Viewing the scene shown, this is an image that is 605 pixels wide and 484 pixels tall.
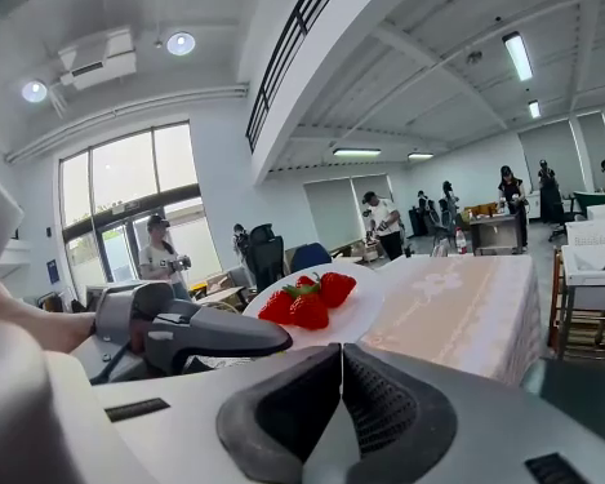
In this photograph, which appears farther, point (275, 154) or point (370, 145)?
point (370, 145)

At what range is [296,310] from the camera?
0.148 meters

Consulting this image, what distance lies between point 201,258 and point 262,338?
4.744m

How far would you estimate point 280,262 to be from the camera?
2.085 metres

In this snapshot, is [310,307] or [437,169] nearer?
[310,307]

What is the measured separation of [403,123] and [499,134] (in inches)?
104.43

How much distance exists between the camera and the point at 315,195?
4.881 meters

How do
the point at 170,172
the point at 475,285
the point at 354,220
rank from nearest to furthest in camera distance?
the point at 475,285 → the point at 170,172 → the point at 354,220

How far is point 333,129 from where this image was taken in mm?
3062

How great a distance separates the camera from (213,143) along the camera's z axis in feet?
13.542

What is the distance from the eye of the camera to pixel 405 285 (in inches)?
25.59

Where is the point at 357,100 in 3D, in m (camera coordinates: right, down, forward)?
(0.710, -2.046, 2.358)

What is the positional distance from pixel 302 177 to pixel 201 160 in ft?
7.710

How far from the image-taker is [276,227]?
455.1 cm

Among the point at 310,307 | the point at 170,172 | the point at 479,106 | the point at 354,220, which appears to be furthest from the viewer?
the point at 354,220

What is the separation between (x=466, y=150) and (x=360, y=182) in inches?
117.54

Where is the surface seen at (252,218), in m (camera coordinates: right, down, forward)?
(-1.134, -0.519, 4.399)

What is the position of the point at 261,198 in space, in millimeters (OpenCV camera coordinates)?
(-958, -1001, 4468)

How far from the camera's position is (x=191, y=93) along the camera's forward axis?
343.2cm

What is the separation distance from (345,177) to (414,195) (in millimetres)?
2157

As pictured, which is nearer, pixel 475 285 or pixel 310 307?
pixel 310 307

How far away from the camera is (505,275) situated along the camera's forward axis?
0.398 metres

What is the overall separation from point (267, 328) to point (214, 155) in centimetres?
490.3
